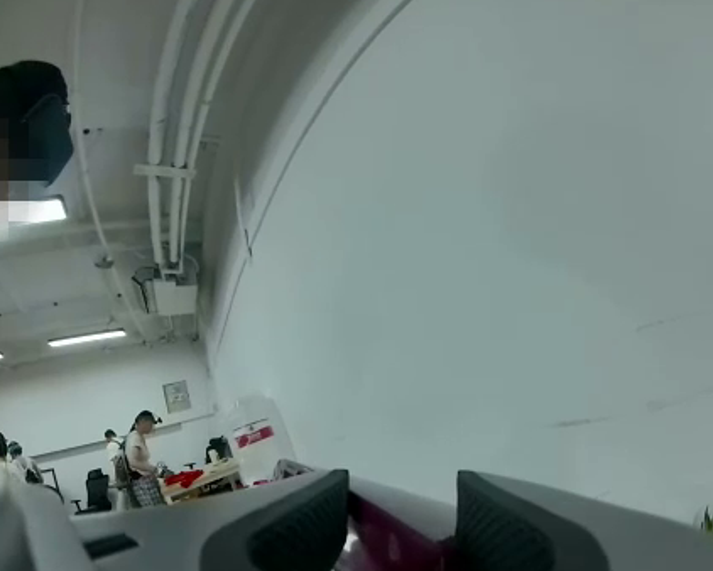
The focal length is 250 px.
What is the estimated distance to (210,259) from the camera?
2.783 metres

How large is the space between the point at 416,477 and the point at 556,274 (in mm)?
544

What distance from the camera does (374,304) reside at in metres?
0.627

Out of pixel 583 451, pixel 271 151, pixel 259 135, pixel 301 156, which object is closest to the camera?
pixel 583 451

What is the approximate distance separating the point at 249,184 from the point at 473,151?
1.567m

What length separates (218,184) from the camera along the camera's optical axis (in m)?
2.346

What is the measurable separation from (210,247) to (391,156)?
2680mm

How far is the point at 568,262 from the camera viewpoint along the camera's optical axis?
29.2 centimetres

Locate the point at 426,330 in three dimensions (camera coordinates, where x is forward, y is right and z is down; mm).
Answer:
(494, 141, 88)

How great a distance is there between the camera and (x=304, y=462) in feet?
3.399

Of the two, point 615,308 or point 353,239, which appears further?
point 353,239

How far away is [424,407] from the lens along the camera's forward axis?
0.484 metres

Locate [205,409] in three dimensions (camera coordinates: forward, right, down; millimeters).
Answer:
(4237, -2990, 2211)

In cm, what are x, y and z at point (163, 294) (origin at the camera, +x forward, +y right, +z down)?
(277.4, -231.1, 1.3)

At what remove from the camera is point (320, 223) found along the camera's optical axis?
853 millimetres

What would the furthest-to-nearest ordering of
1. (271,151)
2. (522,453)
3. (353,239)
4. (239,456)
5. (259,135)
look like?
(259,135) → (271,151) → (239,456) → (353,239) → (522,453)

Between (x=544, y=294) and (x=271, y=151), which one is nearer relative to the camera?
(x=544, y=294)

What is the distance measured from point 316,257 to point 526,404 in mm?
731

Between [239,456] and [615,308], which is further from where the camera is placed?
[239,456]

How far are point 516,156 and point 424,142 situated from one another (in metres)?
0.210

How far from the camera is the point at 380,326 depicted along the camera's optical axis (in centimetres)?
60.6

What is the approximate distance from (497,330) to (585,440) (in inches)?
8.86

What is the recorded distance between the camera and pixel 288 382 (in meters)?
1.112
